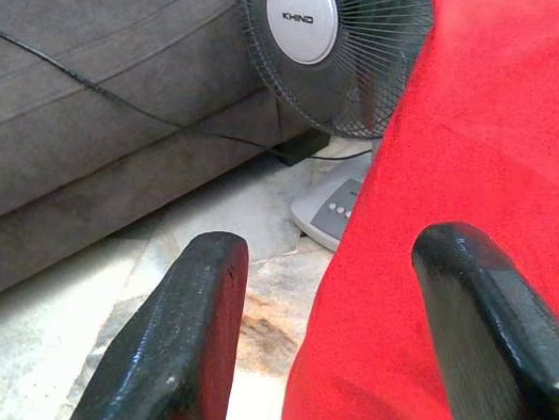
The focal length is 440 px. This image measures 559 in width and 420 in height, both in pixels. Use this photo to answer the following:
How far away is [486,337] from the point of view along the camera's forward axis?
0.212 ft

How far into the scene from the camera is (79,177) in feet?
2.041

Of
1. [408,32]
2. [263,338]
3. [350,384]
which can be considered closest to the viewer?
[350,384]

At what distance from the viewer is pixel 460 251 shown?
0.272 ft

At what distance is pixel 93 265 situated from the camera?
77.9 cm

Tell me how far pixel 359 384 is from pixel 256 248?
427mm

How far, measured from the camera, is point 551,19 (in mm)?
251

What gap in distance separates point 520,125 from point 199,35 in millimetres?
471

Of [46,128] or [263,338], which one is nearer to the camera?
[46,128]

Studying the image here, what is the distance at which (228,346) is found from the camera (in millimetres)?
78

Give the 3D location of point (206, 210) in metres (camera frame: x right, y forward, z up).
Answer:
(-0.142, 0.848, -0.002)

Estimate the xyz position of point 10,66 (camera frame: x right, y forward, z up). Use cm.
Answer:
(-30.7, 51.6, 16.3)

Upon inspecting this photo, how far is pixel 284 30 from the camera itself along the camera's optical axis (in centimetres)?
48.7

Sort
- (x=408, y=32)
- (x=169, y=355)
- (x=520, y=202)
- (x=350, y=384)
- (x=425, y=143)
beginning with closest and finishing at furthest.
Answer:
(x=169, y=355), (x=520, y=202), (x=425, y=143), (x=350, y=384), (x=408, y=32)

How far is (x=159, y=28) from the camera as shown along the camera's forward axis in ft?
1.898

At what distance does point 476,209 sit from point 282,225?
53.5cm

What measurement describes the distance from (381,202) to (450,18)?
0.134 m

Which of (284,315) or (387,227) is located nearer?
(387,227)

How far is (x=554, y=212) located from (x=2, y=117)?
56.3 centimetres

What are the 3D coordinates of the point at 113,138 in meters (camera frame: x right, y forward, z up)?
(-0.226, 0.605, 0.098)

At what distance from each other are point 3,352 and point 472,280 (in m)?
0.775

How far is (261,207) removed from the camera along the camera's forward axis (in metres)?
0.837

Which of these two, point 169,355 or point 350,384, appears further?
point 350,384
